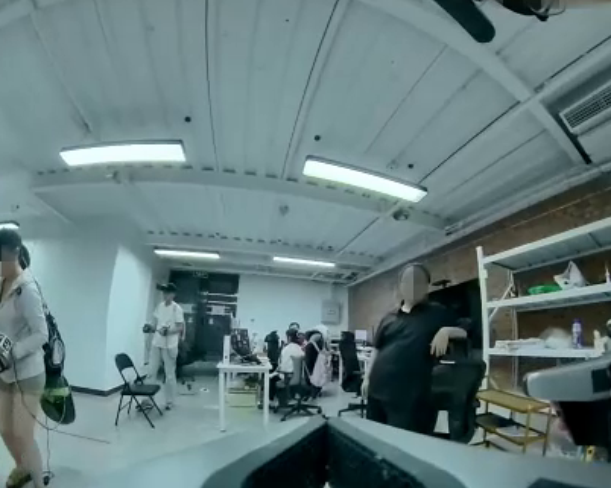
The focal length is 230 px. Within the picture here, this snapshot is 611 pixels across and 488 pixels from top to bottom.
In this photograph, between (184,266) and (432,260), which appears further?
(184,266)

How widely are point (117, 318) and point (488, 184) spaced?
566.2 cm

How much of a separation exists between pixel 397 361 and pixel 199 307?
16.189 feet

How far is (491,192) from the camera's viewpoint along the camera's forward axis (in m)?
2.478

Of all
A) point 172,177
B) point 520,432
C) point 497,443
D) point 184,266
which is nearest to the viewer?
point 520,432

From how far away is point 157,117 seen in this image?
6.165 feet

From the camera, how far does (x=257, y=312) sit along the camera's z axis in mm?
4993

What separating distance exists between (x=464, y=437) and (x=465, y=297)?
1.529 meters

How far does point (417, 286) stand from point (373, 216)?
2283mm

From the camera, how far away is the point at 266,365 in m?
2.314

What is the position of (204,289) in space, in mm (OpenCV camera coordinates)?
(-2390, 989, 5151)

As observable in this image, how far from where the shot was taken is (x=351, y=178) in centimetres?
208.8

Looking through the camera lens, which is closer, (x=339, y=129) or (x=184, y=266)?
(x=339, y=129)

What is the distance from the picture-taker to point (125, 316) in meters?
3.349

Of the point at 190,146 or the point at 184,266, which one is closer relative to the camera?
the point at 190,146

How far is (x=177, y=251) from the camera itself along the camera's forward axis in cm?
387.6

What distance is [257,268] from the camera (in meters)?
5.320

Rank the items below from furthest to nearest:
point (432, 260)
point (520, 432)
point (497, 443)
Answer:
1. point (432, 260)
2. point (497, 443)
3. point (520, 432)

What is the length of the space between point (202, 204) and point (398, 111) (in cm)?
275.2

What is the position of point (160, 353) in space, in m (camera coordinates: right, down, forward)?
(-2.117, 1.441, 2.751)

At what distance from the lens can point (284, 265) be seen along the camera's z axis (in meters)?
5.113

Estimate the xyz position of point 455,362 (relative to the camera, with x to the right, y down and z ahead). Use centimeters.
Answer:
(93.5, 69.1, 112.1)

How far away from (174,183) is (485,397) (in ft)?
11.674
